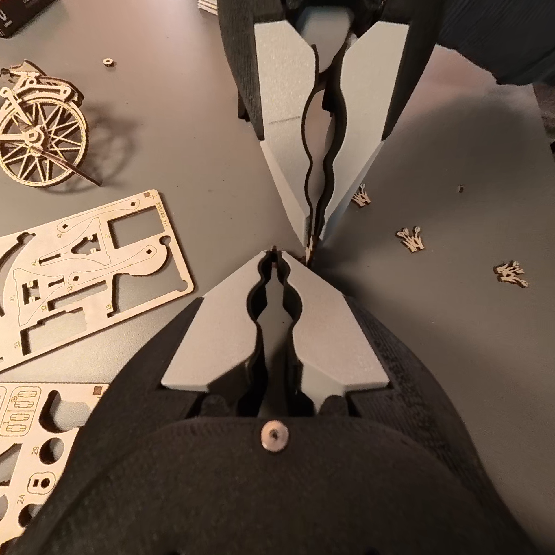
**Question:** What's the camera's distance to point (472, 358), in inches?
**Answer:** 6 in

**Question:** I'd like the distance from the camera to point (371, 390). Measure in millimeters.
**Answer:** 64 mm

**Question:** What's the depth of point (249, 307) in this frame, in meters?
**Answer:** 0.09 m

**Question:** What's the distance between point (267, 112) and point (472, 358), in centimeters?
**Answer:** 19 cm

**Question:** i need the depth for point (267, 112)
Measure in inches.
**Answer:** 4 in

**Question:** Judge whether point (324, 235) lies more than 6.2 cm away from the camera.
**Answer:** Yes

